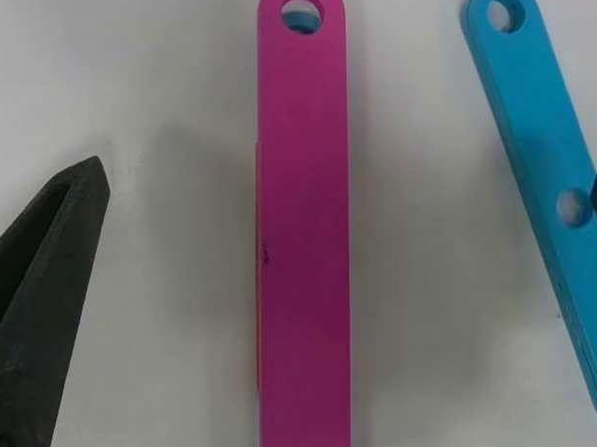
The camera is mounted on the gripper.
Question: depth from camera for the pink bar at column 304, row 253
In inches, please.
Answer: I'd say 5.4 inches.

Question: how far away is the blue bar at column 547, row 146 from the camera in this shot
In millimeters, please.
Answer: Maybe 154 millimeters.

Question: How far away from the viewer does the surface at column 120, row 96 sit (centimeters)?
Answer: Looks like 14.4 centimeters.

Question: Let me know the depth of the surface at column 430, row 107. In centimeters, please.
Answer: Close to 15.6 centimeters.

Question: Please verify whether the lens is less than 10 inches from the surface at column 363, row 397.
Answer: Yep

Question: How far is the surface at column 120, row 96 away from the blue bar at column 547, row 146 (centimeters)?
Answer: It's about 10.3 centimeters.

